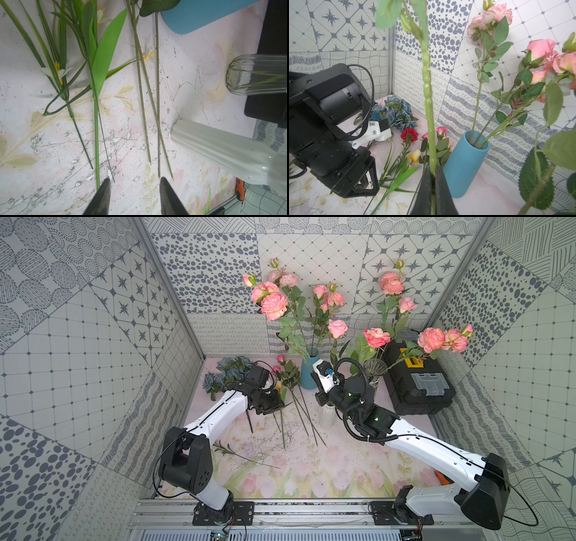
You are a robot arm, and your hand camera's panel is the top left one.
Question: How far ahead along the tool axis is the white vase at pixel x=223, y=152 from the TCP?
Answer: 8.7 cm.

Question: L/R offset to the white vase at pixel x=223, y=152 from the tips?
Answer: 13.3 cm right.

